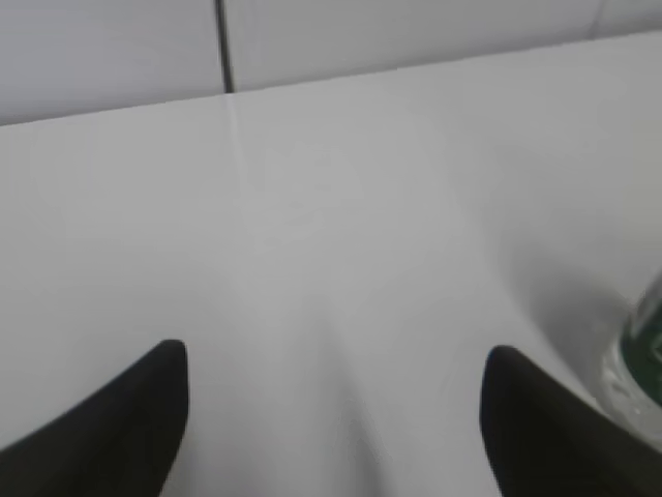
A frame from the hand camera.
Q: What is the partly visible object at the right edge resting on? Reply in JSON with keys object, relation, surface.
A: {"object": "green object with a pale end", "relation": "on", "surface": "white surface"}
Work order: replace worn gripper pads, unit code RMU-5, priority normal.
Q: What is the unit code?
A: The unit code is RMU-5.
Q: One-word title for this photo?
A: Tabletop
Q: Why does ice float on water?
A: Ice floats because it is less dense than liquid water.
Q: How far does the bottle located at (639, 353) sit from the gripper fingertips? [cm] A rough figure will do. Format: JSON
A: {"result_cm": 15}
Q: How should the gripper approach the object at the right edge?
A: Move right first, then grip gently.
